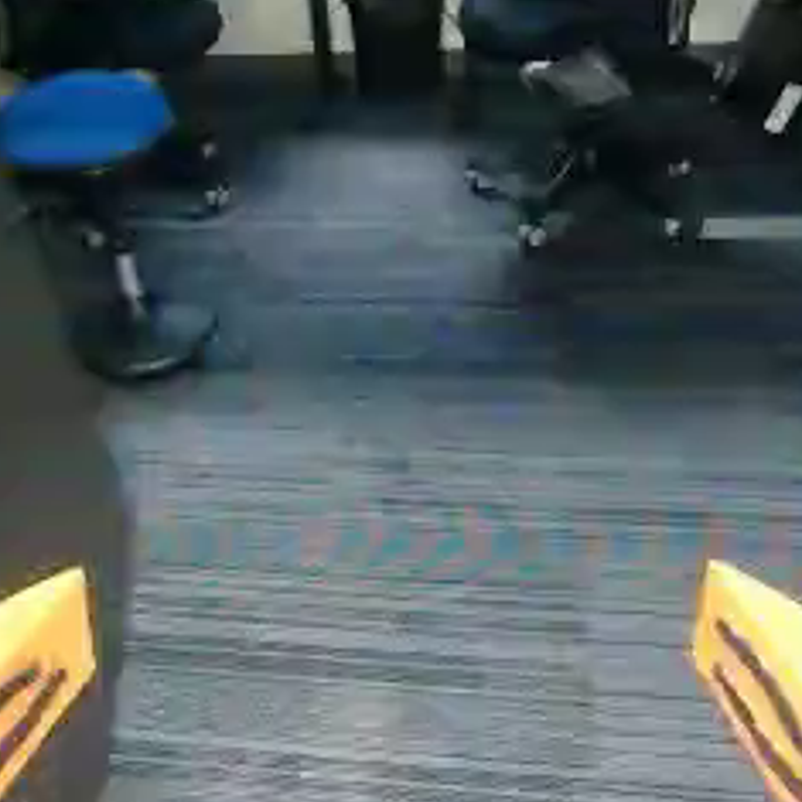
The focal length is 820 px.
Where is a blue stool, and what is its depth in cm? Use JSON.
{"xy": [69, 131], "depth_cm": 143.6}
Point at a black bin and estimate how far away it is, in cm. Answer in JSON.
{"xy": [397, 1], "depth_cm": 277.2}
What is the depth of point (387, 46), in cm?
287.7
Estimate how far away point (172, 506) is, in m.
1.442
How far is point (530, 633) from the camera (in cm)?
120.9
